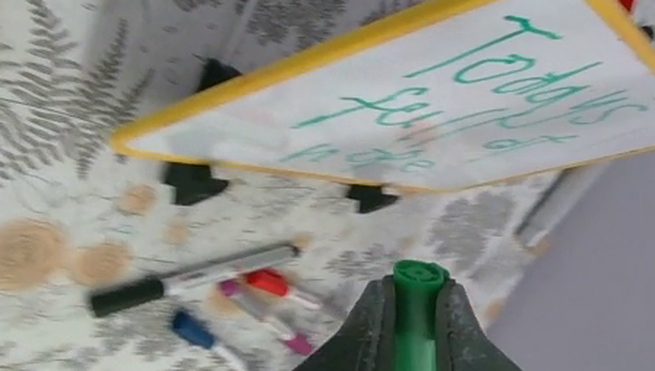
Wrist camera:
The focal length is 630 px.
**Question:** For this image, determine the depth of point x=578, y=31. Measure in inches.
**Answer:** Roughly 7.7 inches.

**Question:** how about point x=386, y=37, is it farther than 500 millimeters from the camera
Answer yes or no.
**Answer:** No.

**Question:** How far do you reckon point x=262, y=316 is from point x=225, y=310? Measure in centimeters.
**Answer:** Roughly 2.8 centimeters.

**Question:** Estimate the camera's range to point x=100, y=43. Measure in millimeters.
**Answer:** Roughly 282 millimeters.

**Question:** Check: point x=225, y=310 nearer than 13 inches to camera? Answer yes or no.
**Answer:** No.

